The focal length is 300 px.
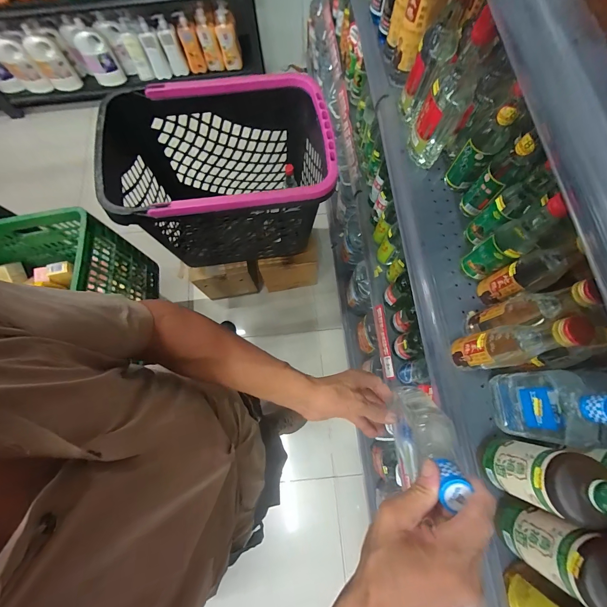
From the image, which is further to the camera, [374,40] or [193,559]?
[374,40]

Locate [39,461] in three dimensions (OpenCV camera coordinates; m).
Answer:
(-0.158, 0.094, 0.177)

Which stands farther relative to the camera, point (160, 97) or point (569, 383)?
point (160, 97)

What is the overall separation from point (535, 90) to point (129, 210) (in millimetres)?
709

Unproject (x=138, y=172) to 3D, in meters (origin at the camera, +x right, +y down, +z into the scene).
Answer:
(-0.480, -0.381, 0.860)

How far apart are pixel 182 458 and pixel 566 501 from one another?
40.5cm

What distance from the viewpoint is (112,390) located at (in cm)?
26.3

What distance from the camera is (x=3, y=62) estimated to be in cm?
145.0

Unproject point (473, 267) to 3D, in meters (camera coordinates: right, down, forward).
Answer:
(0.289, -0.062, 0.510)

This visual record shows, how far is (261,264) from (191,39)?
4.144 feet

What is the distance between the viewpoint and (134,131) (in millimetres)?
844

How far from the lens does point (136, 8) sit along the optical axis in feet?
4.359

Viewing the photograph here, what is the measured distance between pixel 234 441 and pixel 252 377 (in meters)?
0.090

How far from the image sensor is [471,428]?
49.5 cm

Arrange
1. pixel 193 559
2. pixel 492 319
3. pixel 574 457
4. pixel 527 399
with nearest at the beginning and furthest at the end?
1. pixel 193 559
2. pixel 574 457
3. pixel 527 399
4. pixel 492 319

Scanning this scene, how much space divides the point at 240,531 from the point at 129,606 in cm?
17.1

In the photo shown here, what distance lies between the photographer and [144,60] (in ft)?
5.076

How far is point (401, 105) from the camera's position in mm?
610

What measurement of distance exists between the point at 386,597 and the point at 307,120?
1027 millimetres

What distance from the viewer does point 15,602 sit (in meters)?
0.142

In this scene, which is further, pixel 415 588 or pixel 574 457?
pixel 574 457

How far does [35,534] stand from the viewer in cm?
15.5

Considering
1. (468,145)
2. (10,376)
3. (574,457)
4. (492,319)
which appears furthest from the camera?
(468,145)
